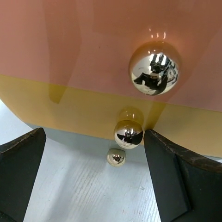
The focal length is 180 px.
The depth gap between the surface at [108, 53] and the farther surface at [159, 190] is 1.0 in.
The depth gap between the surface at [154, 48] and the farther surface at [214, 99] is 1.1 in.
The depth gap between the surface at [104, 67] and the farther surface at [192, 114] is 1.0 in.
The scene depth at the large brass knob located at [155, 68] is 3.0 in.
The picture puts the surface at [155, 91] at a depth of 3.3 in.
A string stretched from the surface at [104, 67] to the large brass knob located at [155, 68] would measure 1.1 in.
